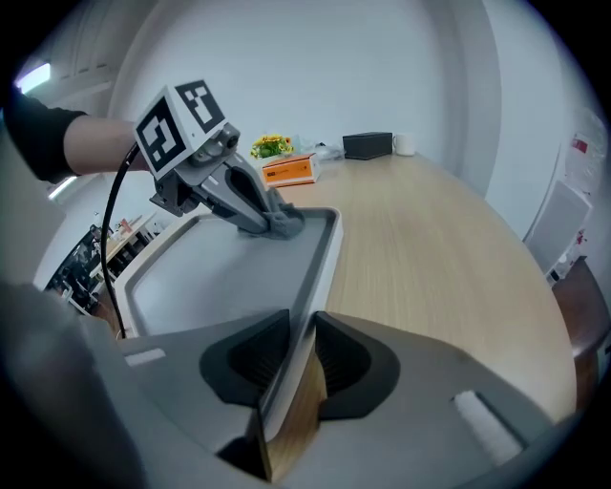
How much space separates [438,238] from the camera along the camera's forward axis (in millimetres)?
154

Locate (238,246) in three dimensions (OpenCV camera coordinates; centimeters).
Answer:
(-9.6, 0.7, 19.2)

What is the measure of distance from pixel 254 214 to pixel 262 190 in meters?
0.047

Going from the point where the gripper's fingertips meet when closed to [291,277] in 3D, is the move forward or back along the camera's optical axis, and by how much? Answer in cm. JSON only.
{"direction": "forward", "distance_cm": 4.1}

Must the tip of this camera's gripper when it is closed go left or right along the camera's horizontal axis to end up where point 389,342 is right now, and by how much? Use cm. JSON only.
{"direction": "right", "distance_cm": 4.8}

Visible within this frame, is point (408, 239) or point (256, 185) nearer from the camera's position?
point (408, 239)

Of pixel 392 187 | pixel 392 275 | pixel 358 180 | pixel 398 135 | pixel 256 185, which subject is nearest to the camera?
pixel 392 275

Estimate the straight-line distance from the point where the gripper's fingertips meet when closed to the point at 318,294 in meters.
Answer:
0.025

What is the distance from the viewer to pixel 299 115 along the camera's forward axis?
2.073 ft

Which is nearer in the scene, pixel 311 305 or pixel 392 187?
pixel 311 305

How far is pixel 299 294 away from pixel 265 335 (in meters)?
0.064

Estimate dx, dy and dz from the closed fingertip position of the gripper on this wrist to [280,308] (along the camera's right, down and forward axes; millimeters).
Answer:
(-17, 10, 20)

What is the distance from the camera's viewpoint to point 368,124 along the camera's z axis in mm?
575

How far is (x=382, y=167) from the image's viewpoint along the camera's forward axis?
41.0cm

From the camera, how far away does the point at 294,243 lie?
0.185 meters

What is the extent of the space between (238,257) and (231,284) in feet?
0.126

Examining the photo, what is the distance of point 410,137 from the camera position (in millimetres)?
445

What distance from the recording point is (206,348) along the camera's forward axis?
48 millimetres

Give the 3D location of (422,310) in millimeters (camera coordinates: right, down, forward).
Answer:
(103, 61, 100)

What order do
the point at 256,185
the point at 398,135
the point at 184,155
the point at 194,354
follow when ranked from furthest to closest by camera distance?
the point at 398,135, the point at 256,185, the point at 184,155, the point at 194,354

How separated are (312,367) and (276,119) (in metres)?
1.007

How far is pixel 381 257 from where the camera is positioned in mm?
157

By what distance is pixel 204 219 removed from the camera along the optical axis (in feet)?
0.978

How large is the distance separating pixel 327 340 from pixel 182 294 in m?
0.184

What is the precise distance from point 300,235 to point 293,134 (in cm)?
80.4

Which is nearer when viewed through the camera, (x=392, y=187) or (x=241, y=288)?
(x=241, y=288)

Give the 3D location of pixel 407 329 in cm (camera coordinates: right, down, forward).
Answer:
(8.3, 7.2, 9.3)
